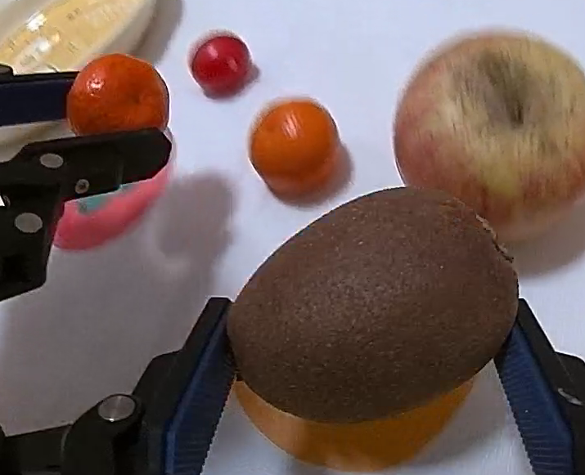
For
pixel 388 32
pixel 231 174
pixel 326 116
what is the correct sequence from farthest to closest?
1. pixel 388 32
2. pixel 231 174
3. pixel 326 116

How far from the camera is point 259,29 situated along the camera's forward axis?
0.905 feet

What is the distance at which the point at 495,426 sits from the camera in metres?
0.144

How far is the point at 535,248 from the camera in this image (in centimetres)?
17.0

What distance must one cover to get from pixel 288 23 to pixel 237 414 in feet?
0.697

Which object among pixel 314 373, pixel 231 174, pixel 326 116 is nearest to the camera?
pixel 314 373

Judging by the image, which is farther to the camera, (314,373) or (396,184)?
(396,184)

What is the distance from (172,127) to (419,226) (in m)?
0.184

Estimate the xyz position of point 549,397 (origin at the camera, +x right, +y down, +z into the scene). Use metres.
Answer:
(0.044, 0.029, 0.077)

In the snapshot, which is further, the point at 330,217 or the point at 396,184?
the point at 396,184

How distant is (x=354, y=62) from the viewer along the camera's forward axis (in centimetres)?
24.1

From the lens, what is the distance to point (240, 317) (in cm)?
10.8

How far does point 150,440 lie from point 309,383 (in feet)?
0.119

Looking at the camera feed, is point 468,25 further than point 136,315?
Yes

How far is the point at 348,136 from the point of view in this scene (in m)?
0.218

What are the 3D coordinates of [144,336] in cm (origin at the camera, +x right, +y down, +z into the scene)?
(-6.0, 4.0, 19.4)

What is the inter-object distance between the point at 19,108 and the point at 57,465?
0.450 ft

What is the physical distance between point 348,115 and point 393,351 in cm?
15.2

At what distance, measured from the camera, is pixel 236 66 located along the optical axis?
9.40 inches

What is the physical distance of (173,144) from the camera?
0.245 m

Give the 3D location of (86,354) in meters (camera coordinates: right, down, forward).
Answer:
(-0.088, 0.051, 0.197)

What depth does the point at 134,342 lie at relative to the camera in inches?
7.65

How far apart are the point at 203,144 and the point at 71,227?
79 millimetres
